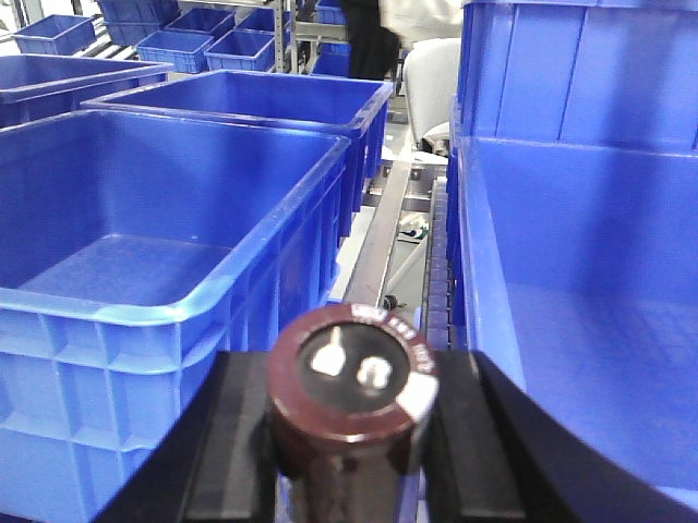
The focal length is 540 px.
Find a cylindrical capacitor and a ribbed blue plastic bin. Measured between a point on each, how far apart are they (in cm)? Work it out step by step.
Cylindrical capacitor: pixel (352, 369), depth ≈ 8.9 cm
Ribbed blue plastic bin: pixel (160, 247), depth ≈ 66.6 cm
Difference across the image ≈ 23.6 cm
Depth difference = 66.6 − 8.9 = 57.7 cm
Total distance = √(difference across the image² + depth difference²) = √(23.6² + 57.7²) = 62.3 cm
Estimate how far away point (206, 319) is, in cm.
25.7
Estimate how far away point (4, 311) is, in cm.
23.3
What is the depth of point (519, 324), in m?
0.558
